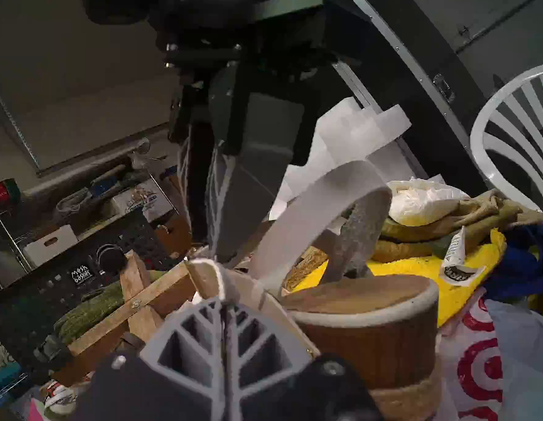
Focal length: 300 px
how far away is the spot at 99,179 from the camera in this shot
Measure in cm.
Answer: 218.6 cm
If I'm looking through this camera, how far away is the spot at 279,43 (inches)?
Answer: 4.0 in
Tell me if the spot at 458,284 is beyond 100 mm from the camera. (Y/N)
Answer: Y
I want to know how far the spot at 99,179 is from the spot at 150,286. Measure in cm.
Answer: 215.0 cm
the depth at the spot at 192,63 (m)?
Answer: 0.126 m
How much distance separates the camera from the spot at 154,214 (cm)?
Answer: 232.9 cm
